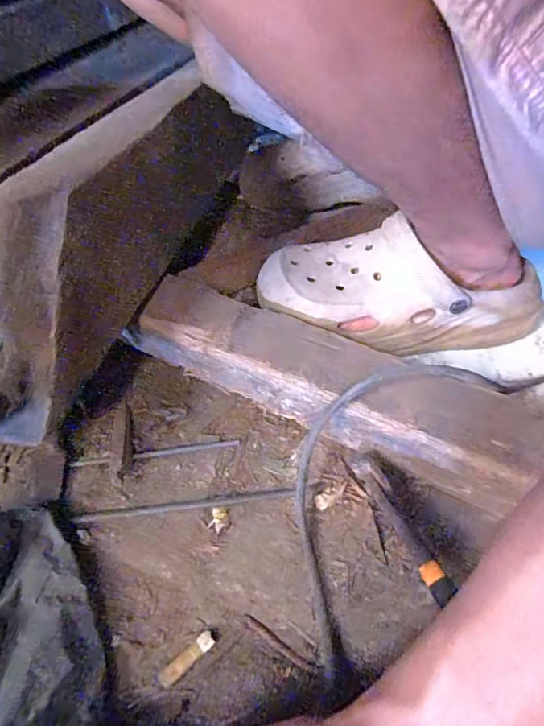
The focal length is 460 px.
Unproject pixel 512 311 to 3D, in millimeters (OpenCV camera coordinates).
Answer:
(233, -50, 444)

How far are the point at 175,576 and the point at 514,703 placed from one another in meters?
0.225

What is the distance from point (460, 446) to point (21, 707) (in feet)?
0.996

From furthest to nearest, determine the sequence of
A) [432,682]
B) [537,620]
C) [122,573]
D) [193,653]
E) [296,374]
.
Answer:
[296,374]
[122,573]
[193,653]
[432,682]
[537,620]

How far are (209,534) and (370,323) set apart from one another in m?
0.231

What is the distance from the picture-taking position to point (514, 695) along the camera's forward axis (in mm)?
156

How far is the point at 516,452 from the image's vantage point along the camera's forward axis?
12.66 inches

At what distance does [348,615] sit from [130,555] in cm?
15.7

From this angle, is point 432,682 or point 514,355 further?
point 514,355

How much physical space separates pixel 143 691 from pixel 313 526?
5.72 inches

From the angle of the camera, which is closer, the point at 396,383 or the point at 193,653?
the point at 193,653

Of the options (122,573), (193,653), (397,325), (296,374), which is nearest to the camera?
(193,653)

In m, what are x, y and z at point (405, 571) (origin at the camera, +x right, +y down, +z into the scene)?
(0.091, 0.142, 0.310)

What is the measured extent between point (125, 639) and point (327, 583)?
0.444 ft

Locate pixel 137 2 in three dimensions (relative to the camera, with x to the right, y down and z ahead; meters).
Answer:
(-0.138, -0.369, 0.469)

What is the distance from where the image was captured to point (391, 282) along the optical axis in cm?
41.2

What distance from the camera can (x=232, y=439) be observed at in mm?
389

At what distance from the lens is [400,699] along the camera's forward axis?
19.2 centimetres

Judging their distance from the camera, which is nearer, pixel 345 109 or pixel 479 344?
pixel 345 109

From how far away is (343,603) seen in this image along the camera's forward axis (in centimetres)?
29.9

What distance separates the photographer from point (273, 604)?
302 mm

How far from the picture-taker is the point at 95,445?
391mm

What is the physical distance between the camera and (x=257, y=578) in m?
0.315
